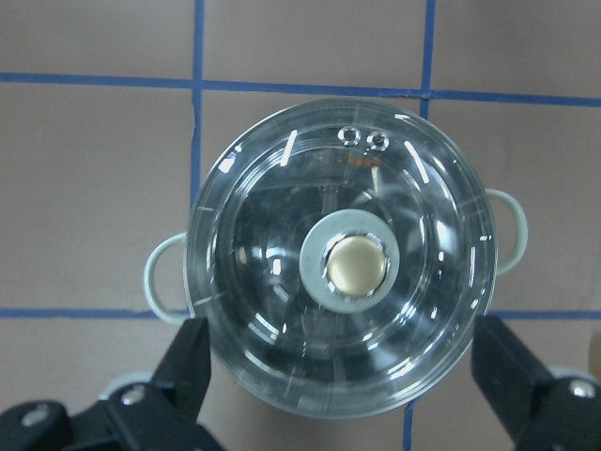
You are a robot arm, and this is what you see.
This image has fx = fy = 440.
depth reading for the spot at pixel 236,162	12.5 inches
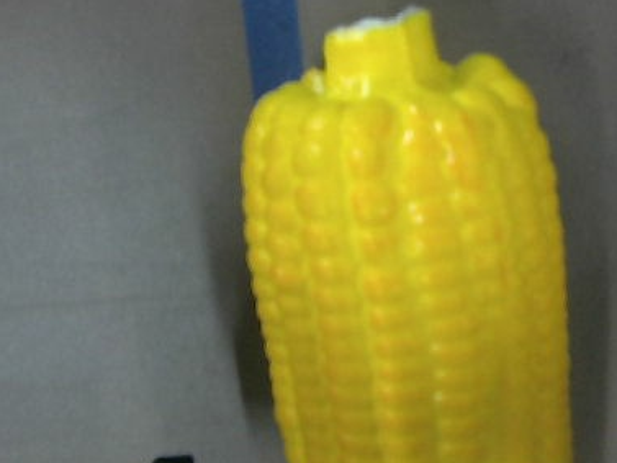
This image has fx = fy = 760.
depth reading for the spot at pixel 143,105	5.8 inches
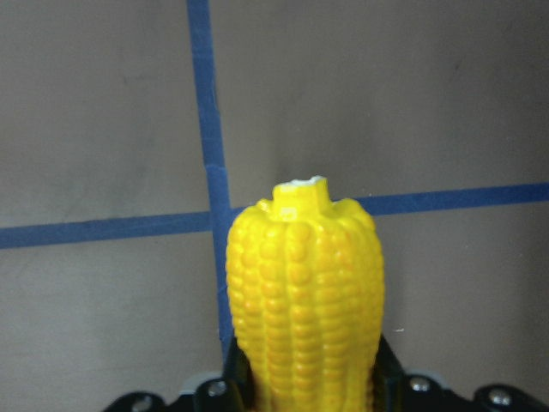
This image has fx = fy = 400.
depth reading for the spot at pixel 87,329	7.9 inches
